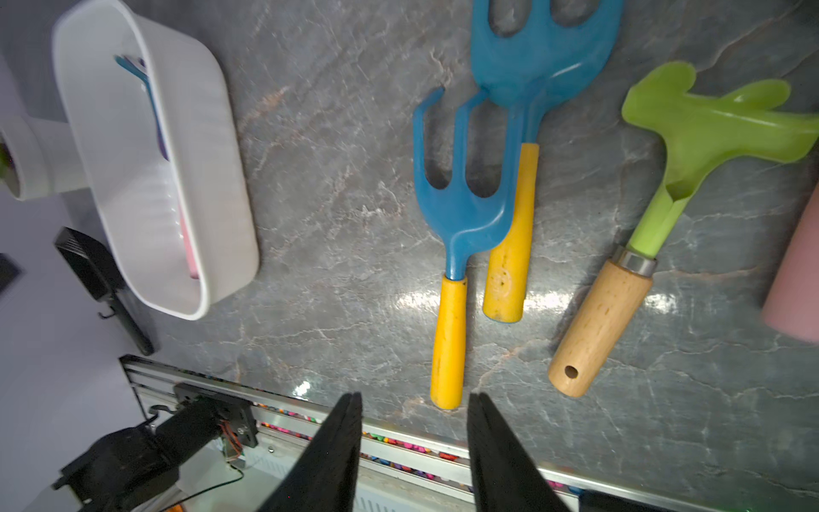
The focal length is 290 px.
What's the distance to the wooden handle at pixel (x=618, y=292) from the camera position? 15.2 cm
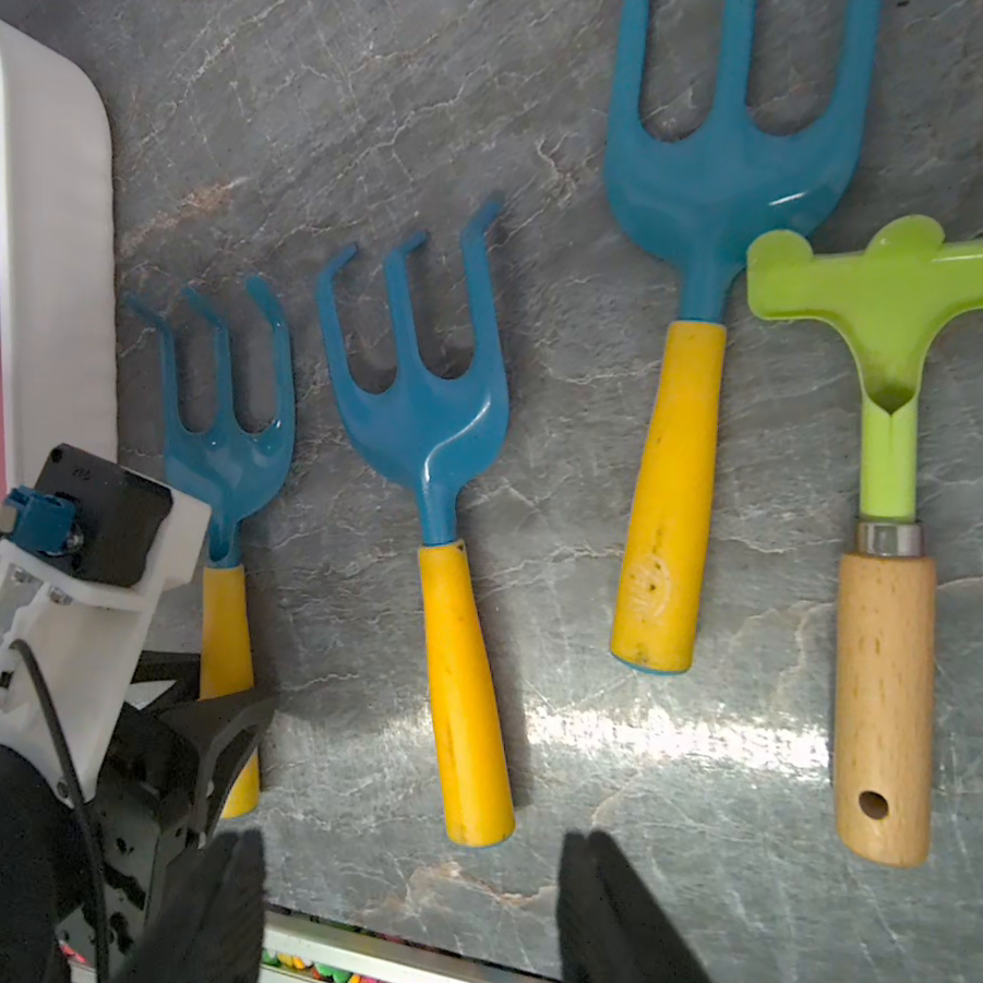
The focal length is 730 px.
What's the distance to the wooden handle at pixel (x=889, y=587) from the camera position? 20.0 cm
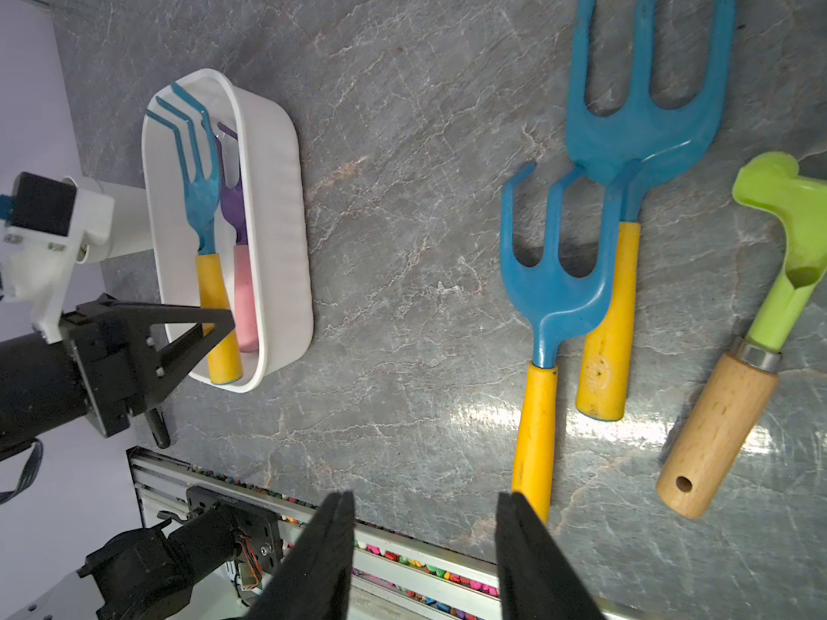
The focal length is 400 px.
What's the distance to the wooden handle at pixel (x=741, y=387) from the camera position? 18.3 cm
